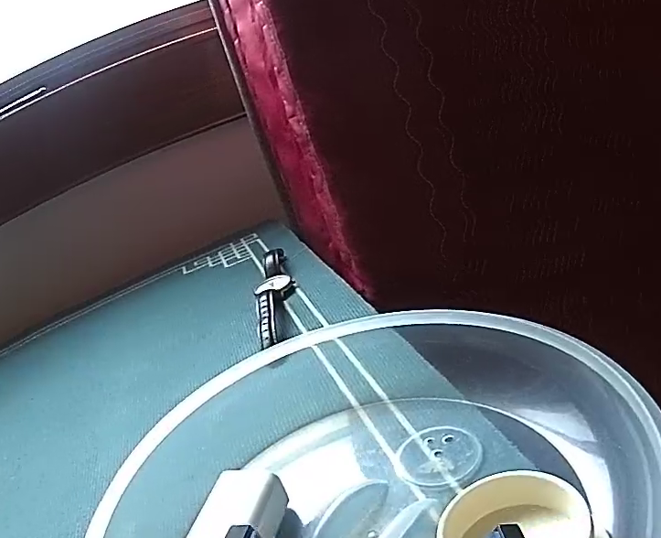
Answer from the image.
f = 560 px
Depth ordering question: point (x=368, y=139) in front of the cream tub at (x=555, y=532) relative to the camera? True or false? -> false
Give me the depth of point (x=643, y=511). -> That's 0.147 metres.
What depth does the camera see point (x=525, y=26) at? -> Close to 0.399 metres.
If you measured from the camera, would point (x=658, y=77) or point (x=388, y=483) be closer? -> point (x=388, y=483)
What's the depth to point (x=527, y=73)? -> About 0.409 metres.
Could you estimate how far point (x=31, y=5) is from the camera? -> About 0.638 metres from the camera.
